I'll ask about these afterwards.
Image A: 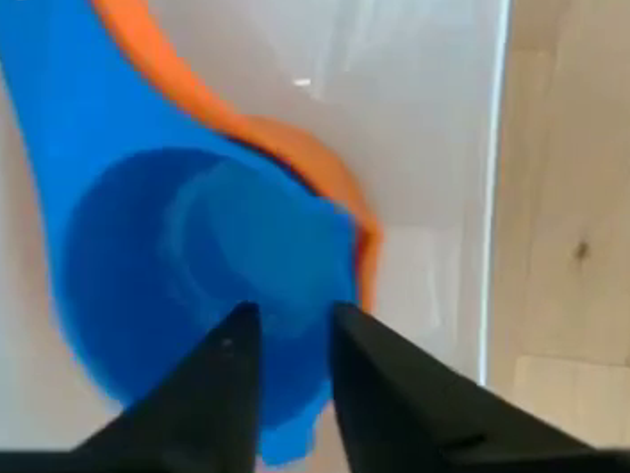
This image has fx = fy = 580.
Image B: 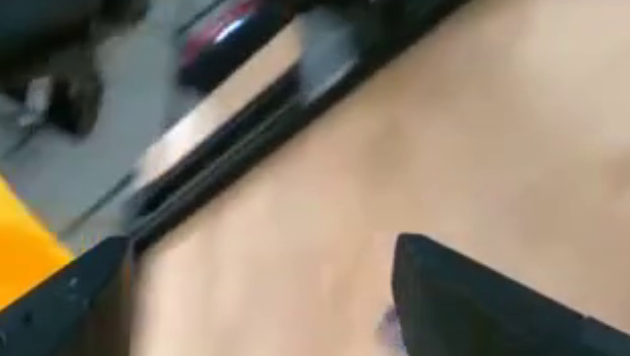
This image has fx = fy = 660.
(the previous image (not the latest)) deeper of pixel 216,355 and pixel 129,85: pixel 129,85
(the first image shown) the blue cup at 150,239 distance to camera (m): 0.142
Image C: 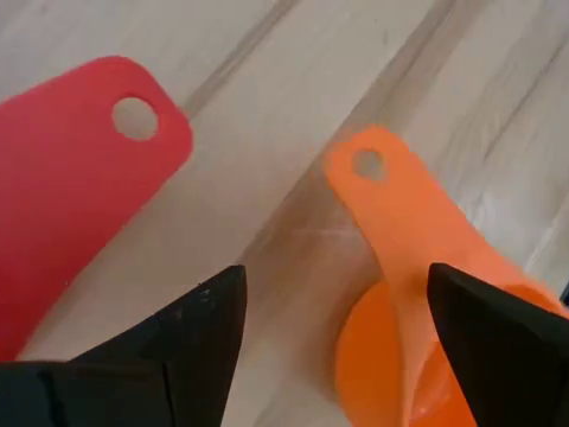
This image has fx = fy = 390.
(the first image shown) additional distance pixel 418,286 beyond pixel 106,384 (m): 0.040
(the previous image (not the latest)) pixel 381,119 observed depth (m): 0.554
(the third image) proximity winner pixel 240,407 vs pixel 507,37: pixel 240,407
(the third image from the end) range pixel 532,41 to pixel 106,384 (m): 0.147
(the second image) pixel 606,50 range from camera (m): 0.432
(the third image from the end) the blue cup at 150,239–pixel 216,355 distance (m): 0.071
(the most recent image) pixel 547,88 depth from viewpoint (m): 0.211
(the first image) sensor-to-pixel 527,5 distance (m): 0.161
